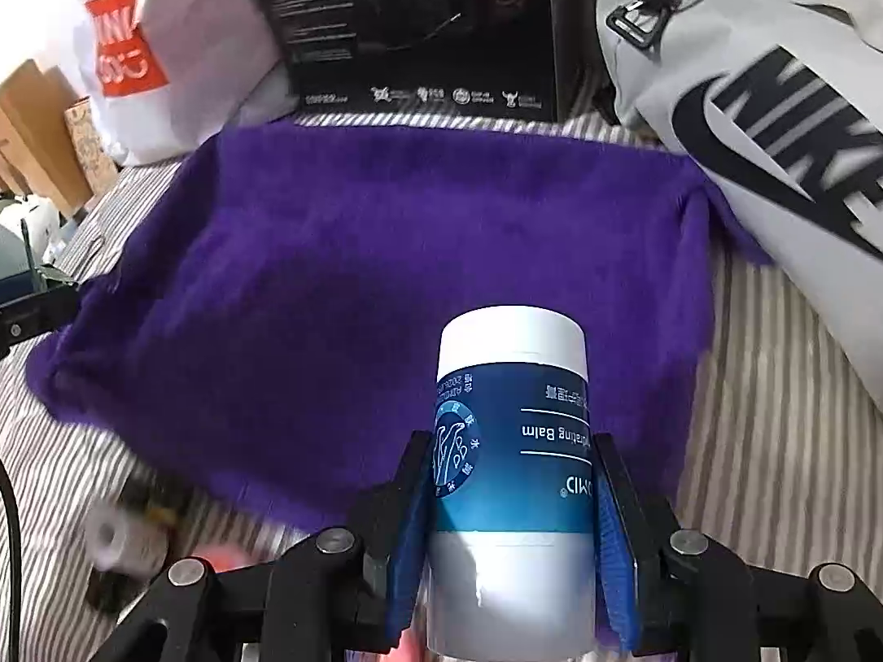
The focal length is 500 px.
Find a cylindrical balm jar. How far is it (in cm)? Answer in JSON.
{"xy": [513, 578], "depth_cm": 8.1}
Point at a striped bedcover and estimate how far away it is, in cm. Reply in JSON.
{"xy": [784, 417], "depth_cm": 18.8}
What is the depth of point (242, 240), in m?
0.275
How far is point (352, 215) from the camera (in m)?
0.274
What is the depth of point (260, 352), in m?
0.229
